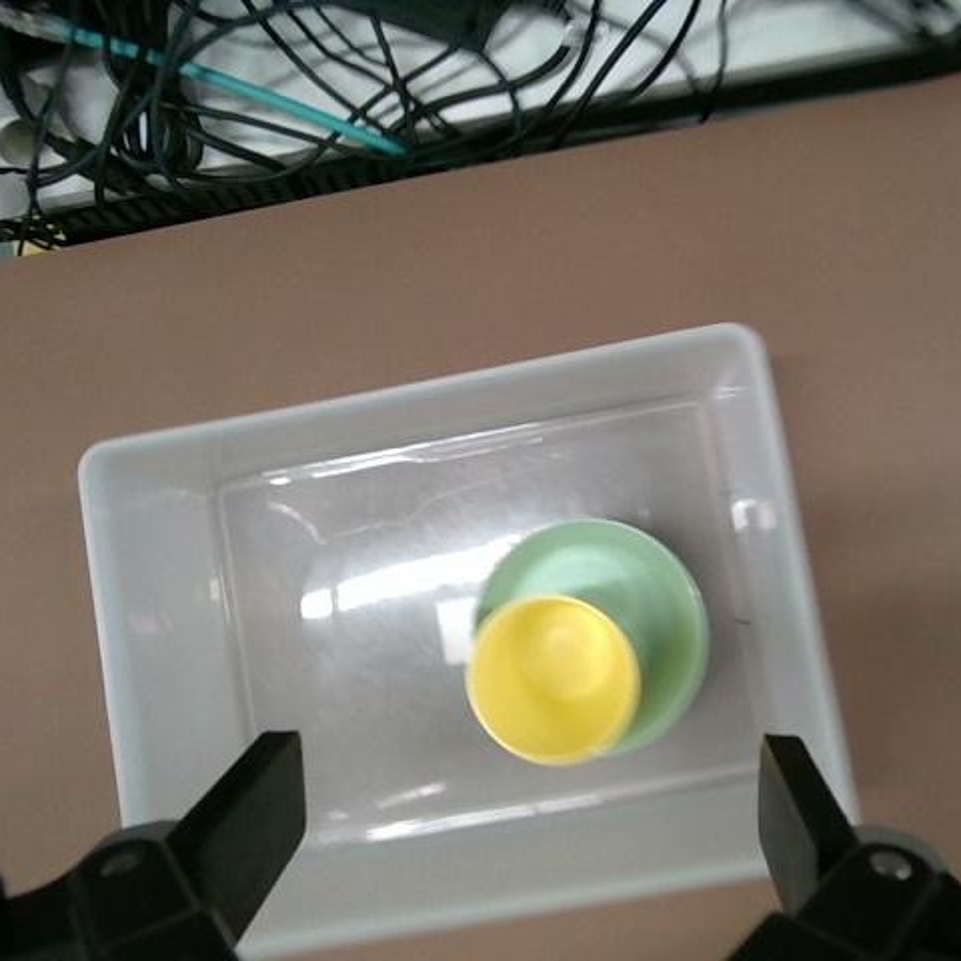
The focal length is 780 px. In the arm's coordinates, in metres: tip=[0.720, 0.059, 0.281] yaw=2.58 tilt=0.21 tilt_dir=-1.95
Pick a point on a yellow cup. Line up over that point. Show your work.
Yellow cup: at (555, 679)
Where the gripper would land: (578, 672)
Offset right in the image ≈ -0.012 m
Offset up in the image ≈ -0.004 m
Image right, in the arm's axes = (cos(yaw), sin(yaw)) = (cos(2.58), sin(2.58)) = (-0.846, 0.533)
Image up, in the arm's axes = (-sin(yaw), cos(yaw)) = (-0.533, -0.846)
Move = offset right × image right + offset up × image up = -0.012 × (-0.846, 0.533) + (-0.004) × (-0.533, -0.846) = (0.012, -0.003) m
Goal = tip + move = (0.720, 0.059) + (0.012, -0.003) = (0.732, 0.056) m
Distance to move = √(0.012² + (-0.003)²) = 0.012 m
Lined up before moving (within 0.02 m)? 0.012 < 0.02, so yes
